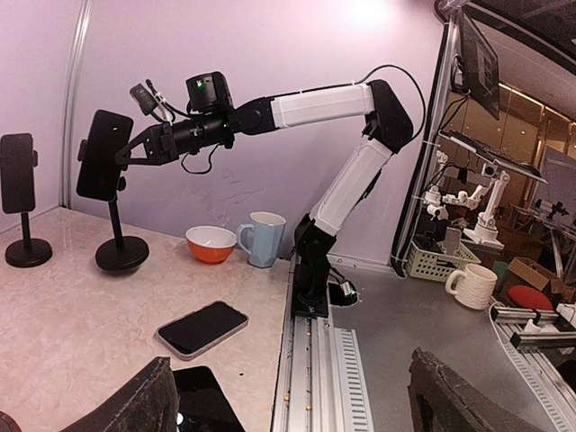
The depth of the spot at pixel 199,141 is 19.8in.
The range from the camera to the spot at pixel 547,261 is 110.4in.
The depth of the spot at pixel 127,136 is 18.3in.
Relative to the camera, the spot at pixel 374,327 sits at a depth of 22.1in.
